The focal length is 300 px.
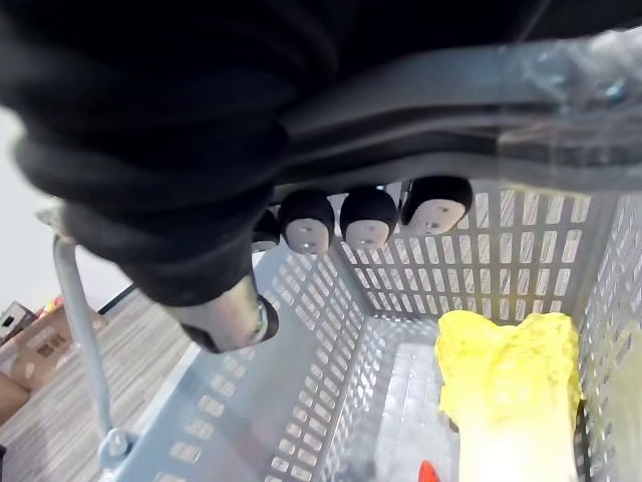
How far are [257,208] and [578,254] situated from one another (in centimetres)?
26.5

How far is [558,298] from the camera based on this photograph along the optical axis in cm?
26.3

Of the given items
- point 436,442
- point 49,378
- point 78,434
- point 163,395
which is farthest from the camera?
point 49,378

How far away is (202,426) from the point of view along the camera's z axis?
173mm

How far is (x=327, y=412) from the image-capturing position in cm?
29.2

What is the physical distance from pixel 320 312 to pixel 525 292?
18.7cm

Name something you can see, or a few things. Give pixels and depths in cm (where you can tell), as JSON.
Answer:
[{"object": "basket handle", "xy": [451, 71], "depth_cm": 5.5}, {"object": "yellow cabbage", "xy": [513, 387], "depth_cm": 20.2}, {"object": "carrot", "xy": [427, 468]}]

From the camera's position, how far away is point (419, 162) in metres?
0.07

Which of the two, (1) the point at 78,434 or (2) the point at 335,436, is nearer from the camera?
(2) the point at 335,436

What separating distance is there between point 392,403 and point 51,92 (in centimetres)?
32.5

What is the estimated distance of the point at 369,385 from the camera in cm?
31.6

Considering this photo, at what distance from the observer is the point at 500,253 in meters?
0.26

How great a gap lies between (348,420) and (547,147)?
0.31m

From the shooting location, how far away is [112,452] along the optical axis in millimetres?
170

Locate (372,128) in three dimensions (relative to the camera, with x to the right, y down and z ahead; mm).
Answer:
(13, -27, 65)

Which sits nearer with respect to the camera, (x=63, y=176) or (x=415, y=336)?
(x=63, y=176)

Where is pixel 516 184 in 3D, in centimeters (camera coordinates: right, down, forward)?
(4.6, -1.5, 6.8)

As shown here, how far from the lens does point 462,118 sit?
2.40 inches
